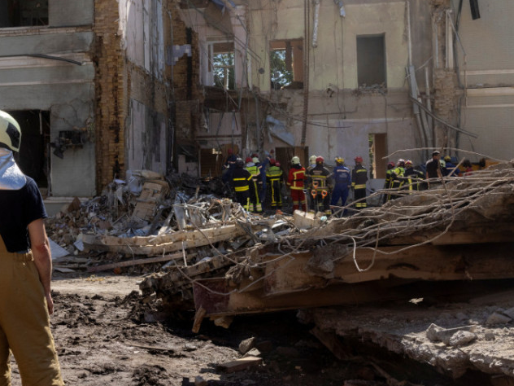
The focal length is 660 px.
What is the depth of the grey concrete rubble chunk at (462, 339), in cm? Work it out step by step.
Edges: (449, 338), (477, 338)
Actual size ≈ 15.9 cm
Size in pixels = 477 - 449 = 28 px
Depth = focal length · actual size / size in pixels = 660 · 15.9 / 28 = 374.8 cm
